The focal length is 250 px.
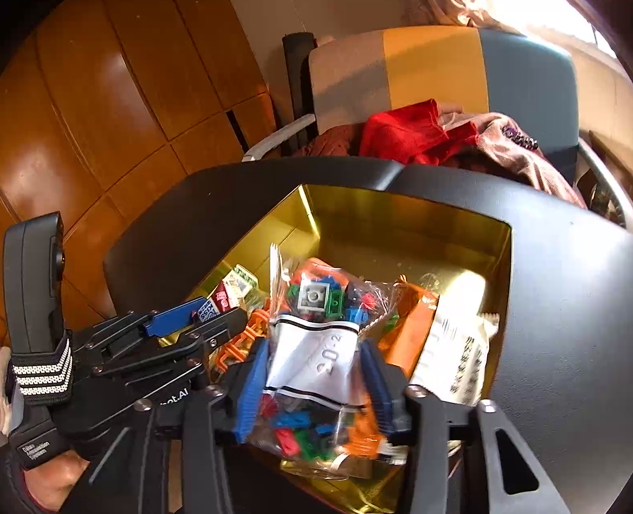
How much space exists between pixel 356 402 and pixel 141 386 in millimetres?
103

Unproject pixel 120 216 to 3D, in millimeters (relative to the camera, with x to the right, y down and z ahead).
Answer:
(-846, -199, 820)

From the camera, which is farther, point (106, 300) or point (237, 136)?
point (237, 136)

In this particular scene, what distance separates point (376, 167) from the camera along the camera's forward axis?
454 mm

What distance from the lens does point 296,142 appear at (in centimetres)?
127.8

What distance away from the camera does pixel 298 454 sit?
99 mm

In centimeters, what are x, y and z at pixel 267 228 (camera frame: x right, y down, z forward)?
(-6.2, -3.6, 30.7)

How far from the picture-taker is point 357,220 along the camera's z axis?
32.9 centimetres

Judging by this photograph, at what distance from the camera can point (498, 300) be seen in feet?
0.563

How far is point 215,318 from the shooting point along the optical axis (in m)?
0.145

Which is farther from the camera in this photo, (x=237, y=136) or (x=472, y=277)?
(x=237, y=136)

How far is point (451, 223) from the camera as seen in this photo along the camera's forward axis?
0.799 feet

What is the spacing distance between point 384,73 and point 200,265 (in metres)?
0.933

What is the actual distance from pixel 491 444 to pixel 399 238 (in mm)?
259

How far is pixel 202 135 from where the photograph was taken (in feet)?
3.547

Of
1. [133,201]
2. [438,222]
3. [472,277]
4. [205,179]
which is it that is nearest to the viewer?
[472,277]

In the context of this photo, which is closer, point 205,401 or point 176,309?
point 205,401

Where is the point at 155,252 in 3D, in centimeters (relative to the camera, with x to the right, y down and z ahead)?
(-37.3, -1.7, 48.9)

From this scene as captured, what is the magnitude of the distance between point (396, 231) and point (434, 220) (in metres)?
0.053

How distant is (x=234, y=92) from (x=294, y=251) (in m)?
1.339

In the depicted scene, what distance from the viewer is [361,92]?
2.781 feet

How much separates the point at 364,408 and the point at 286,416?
0.040 metres

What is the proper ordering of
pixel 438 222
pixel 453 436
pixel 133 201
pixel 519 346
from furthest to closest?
1. pixel 133 201
2. pixel 438 222
3. pixel 519 346
4. pixel 453 436
